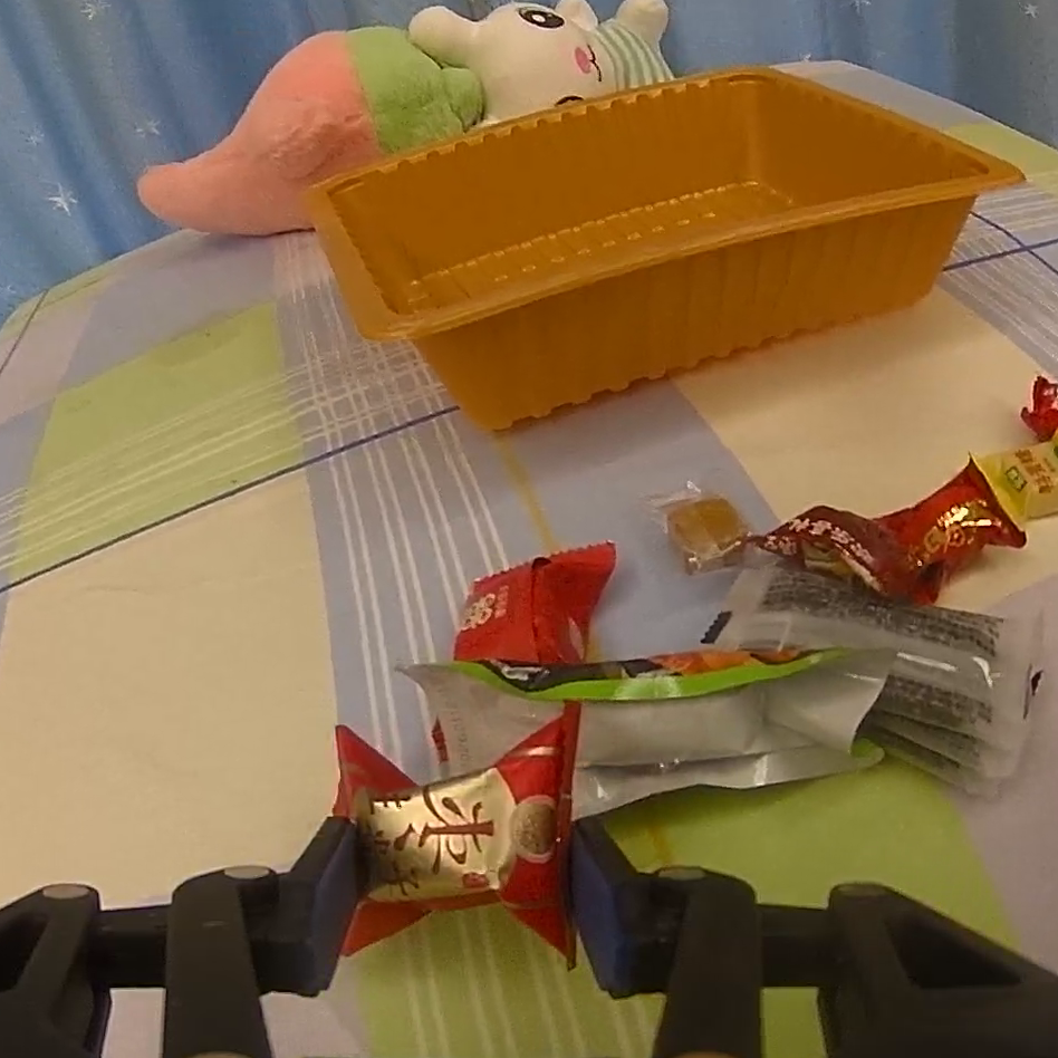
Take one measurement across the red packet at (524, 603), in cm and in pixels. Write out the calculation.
Physical size ≈ 3.9 cm
Edges: (464, 603), (598, 603)
Size in pixels = 598 - 464 = 134 px
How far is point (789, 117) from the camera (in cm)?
35.8
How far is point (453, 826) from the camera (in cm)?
14.8
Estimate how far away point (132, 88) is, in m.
0.57
